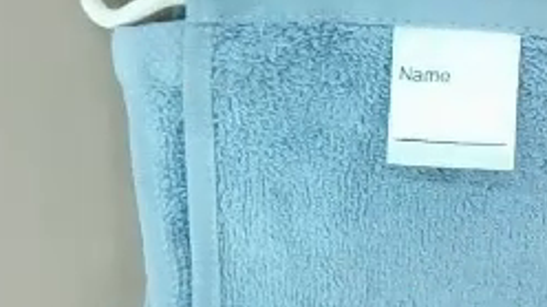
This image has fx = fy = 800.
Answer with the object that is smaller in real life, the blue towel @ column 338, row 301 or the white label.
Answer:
the white label
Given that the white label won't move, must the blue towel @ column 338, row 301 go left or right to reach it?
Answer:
right
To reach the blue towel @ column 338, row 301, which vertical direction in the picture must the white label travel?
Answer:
down
